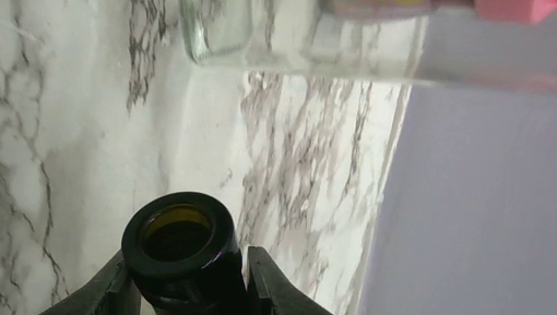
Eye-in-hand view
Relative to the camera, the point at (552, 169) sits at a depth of 44cm.
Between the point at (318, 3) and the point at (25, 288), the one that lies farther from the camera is the point at (318, 3).
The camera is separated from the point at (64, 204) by 18cm.
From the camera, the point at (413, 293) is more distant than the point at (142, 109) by 28cm.
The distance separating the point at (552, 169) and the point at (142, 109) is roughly 38cm.
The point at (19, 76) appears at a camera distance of 16cm.
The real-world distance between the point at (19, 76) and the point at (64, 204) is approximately 5cm.
